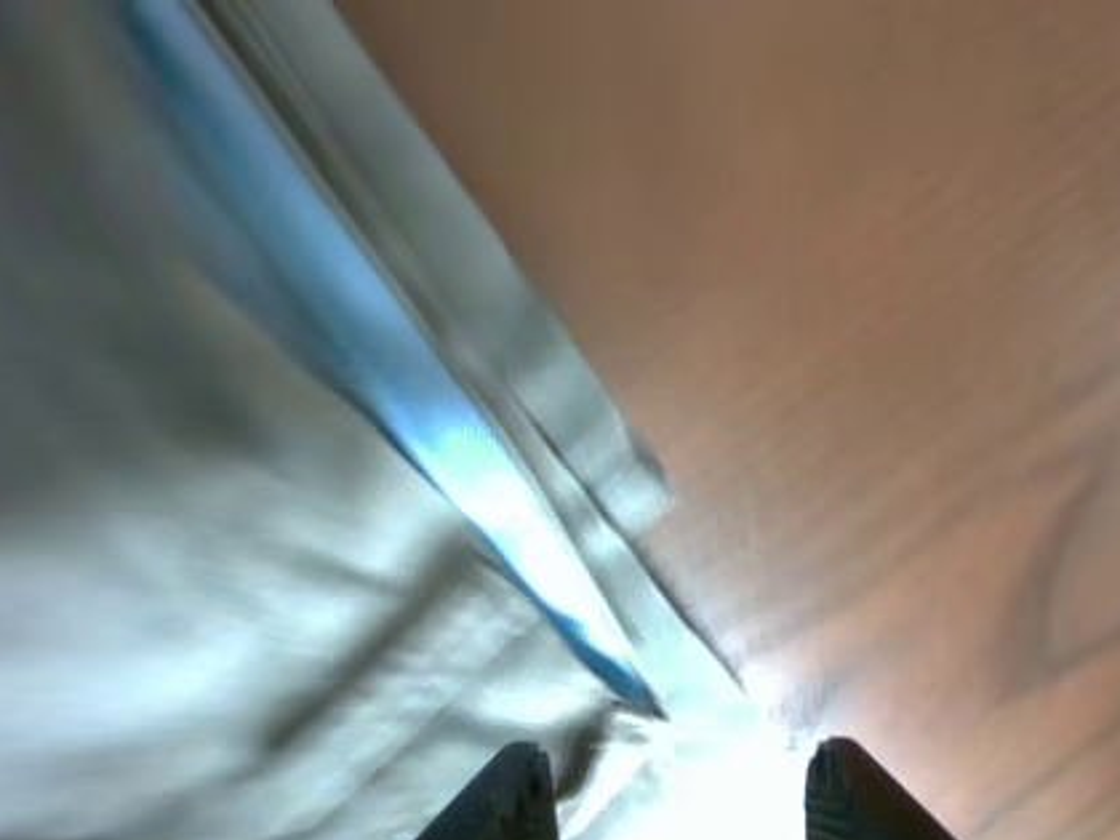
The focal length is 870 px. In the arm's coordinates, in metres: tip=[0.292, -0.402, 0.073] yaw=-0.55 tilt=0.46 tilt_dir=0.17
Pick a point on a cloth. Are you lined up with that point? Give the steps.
Cloth: pixel (190, 654)
Where the gripper would land: (528, 591)
Gap right in the image: about -0.060 m
Gap up in the image: about -0.007 m
Image right, in the arm's axes = (cos(yaw), sin(yaw)) = (cos(-0.55), sin(-0.55)) = (0.853, -0.523)
Image up, in the arm's axes = (-sin(yaw), cos(yaw)) = (0.523, 0.853)
Move = gap right * image right + gap up * image up = -0.060 * (0.853, -0.523) + (-0.007) * (0.523, 0.853) = (-0.055, 0.025) m
Goal = tip + move = (0.292, -0.402) + (-0.055, 0.025) = (0.237, -0.377) m
Distance to move = sqrt((-0.055)^2 + 0.025^2) = 0.060 m
Lined up (within 0.02 m)? 0.060 >= 0.02, so no
